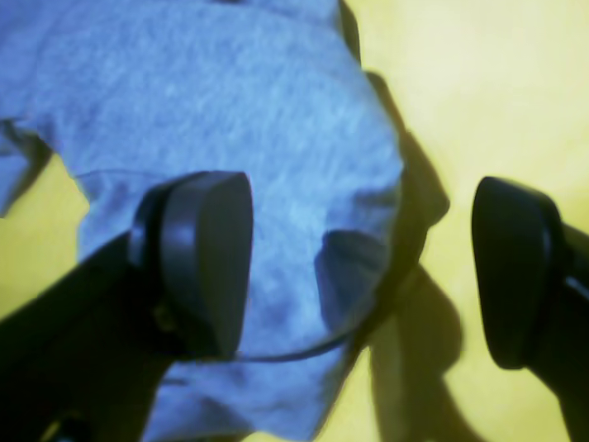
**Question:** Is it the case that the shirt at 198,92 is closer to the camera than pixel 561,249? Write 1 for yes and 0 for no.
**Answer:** 0

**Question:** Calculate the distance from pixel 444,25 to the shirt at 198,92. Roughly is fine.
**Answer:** 107 millimeters.

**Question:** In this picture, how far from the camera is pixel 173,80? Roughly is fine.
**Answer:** 164 millimeters.

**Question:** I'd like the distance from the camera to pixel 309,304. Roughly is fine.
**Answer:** 144 millimeters.

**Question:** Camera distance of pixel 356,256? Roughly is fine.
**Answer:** 142 millimeters.

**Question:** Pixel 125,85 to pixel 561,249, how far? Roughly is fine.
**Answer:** 154 millimeters.

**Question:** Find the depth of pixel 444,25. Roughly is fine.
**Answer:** 186 millimeters.

